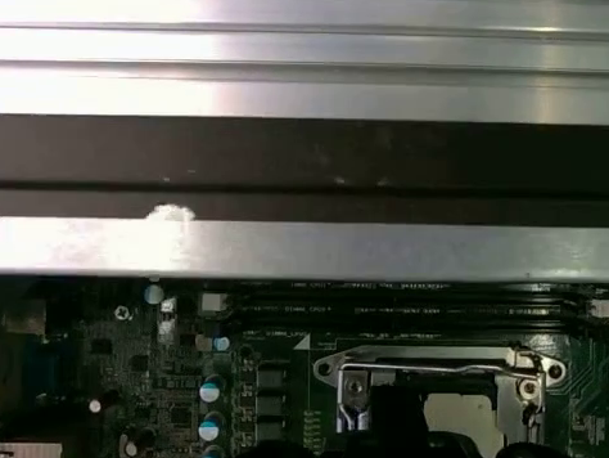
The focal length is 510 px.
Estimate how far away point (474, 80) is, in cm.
23.1
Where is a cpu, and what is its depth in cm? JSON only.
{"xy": [461, 413], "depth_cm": 20.1}
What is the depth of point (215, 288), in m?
0.20
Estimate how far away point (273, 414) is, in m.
0.20
